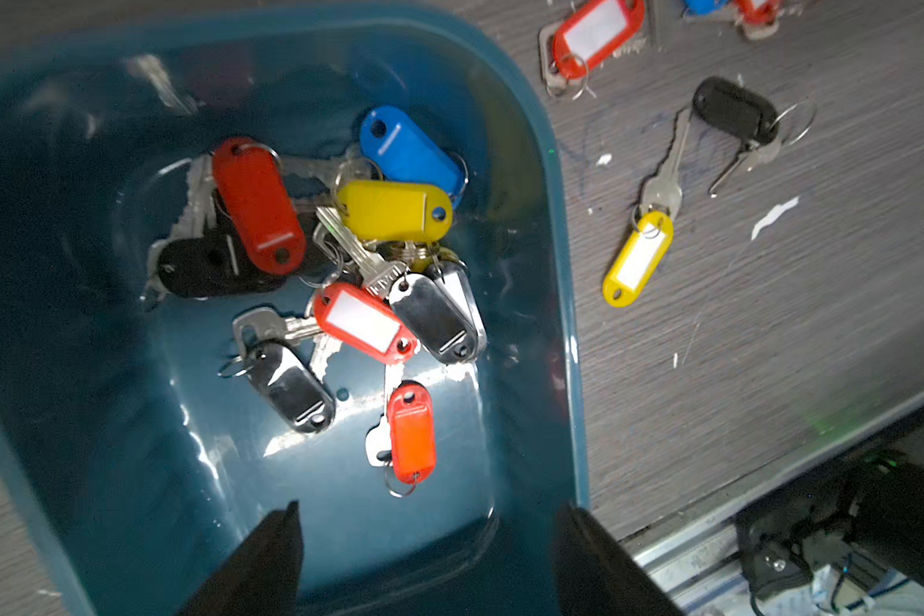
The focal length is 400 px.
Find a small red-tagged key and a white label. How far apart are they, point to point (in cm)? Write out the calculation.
Small red-tagged key: pixel (245, 171), depth ≈ 14.4 cm
White label: pixel (600, 26), depth ≈ 17.4 cm
Offset in the image plane ≈ 15.9 cm
Depth offset = 17.4 − 14.4 = 3.0 cm
Straight-line distance = √(offset in the image plane² + depth offset²) = √(15.9² + 3.0²) = 16.2 cm
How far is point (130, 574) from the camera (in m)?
0.135
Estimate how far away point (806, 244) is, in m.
0.229
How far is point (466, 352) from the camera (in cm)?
18.4
